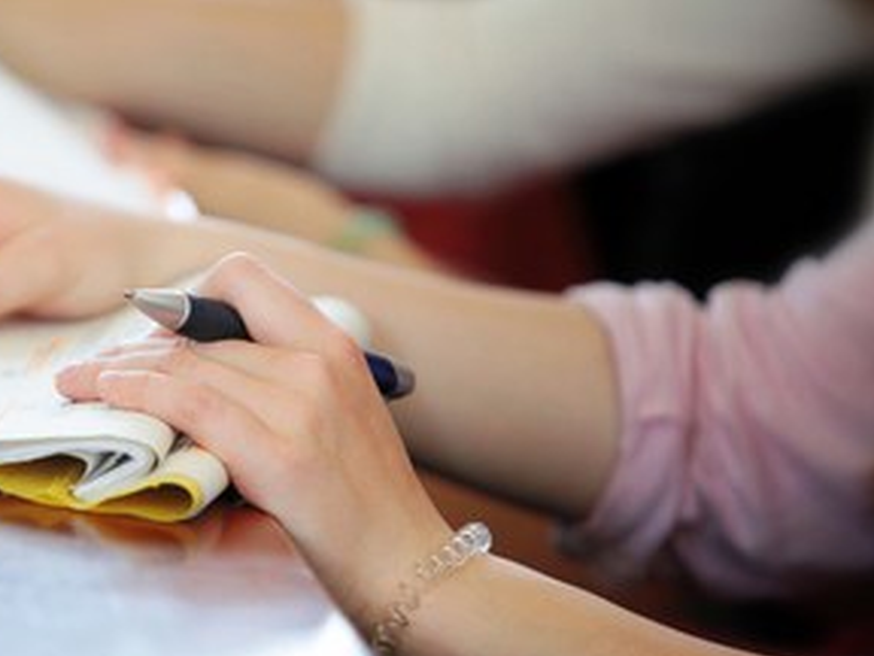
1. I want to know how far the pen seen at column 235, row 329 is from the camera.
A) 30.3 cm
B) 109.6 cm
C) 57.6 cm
B
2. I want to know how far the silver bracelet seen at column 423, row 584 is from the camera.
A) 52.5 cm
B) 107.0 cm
B
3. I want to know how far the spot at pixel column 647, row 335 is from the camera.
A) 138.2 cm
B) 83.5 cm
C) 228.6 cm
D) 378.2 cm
A
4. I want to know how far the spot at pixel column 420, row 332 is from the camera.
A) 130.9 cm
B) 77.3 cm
A
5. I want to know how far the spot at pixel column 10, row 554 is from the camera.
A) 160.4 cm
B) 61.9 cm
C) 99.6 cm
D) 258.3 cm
C
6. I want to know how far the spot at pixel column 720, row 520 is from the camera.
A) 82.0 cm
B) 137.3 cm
B
